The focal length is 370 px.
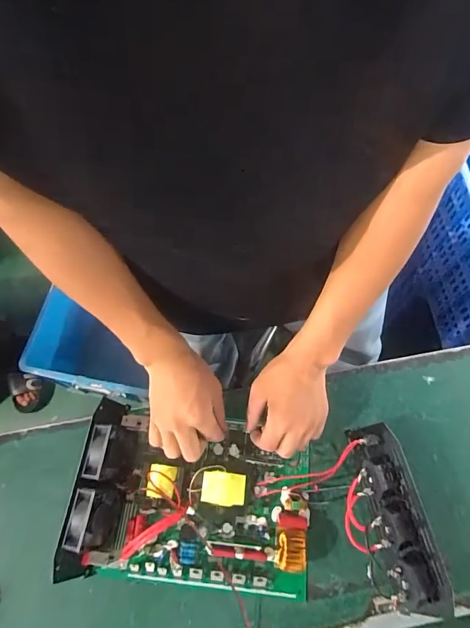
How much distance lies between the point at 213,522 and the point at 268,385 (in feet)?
0.574

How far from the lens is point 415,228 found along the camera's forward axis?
324 millimetres

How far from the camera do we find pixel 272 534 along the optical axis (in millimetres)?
431

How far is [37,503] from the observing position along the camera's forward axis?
0.473 m

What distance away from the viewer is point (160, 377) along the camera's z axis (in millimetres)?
423

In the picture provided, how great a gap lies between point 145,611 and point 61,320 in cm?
91.2

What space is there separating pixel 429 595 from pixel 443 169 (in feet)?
1.285

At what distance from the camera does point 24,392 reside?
1.220 meters

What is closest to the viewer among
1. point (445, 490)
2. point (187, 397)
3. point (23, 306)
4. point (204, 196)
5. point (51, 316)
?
point (204, 196)

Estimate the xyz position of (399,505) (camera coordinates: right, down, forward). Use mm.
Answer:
(176, 204, 398)

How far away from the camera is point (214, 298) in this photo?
0.398 metres

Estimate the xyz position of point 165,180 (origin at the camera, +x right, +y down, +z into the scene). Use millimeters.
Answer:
(-63, -121, 337)

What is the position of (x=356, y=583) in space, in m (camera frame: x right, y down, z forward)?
(0.134, 0.297, 0.411)

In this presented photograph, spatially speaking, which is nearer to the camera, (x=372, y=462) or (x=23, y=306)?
(x=372, y=462)

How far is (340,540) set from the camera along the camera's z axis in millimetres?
423

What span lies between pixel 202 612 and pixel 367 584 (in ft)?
0.606

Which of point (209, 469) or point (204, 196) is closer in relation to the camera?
point (204, 196)

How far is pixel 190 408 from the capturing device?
0.401 m

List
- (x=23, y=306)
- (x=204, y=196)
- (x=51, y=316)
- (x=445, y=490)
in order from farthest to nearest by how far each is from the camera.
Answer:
1. (x=23, y=306)
2. (x=51, y=316)
3. (x=445, y=490)
4. (x=204, y=196)

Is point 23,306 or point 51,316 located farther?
point 23,306

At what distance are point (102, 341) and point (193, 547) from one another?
1.055m

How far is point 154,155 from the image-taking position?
320 millimetres

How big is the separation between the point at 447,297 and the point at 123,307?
84.9cm
